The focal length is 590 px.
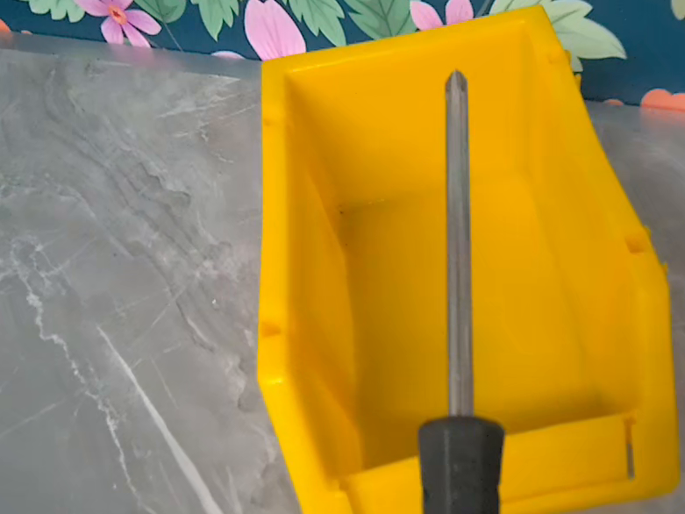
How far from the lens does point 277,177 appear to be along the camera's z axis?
219mm

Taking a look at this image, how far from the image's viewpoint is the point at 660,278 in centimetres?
16.0

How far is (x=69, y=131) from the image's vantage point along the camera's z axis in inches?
15.98

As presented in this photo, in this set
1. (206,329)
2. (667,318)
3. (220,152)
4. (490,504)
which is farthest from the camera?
(220,152)

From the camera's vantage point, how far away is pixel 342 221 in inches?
11.91

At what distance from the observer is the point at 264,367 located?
6.84 inches

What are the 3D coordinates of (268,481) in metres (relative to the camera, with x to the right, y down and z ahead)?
(-0.028, 0.085, 0.237)

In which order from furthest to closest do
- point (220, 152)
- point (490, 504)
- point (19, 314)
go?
point (220, 152) > point (19, 314) > point (490, 504)

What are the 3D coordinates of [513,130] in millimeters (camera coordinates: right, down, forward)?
(82, -55, 274)

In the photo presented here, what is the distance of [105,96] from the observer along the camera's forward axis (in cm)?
41.9

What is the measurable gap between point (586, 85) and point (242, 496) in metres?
0.27

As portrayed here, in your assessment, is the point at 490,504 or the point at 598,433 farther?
the point at 598,433

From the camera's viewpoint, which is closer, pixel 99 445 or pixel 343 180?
pixel 99 445

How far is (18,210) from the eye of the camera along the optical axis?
0.37m

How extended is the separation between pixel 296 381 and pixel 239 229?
0.16 m

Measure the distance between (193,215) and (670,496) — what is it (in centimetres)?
26.2

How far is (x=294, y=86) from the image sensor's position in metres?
0.26

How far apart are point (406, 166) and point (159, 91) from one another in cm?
19.2

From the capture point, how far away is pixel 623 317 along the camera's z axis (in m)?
0.17

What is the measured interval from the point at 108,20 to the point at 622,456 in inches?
17.20

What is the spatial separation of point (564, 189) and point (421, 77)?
0.08 m

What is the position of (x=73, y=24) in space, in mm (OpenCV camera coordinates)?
(-186, -152, 484)

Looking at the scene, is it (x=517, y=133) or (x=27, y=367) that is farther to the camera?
(x=27, y=367)
